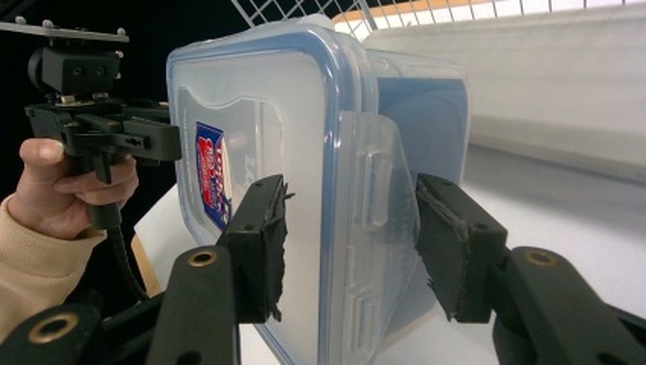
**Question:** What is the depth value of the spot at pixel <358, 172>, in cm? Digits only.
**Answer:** 8.5

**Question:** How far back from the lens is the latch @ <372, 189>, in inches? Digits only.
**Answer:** 3.4

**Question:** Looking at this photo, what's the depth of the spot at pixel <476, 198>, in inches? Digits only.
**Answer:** 9.8

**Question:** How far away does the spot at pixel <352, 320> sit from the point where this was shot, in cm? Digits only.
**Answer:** 9.4

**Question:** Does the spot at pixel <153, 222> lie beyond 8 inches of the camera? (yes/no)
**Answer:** yes

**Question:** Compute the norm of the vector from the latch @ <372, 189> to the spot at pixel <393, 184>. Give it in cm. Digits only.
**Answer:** 0.8

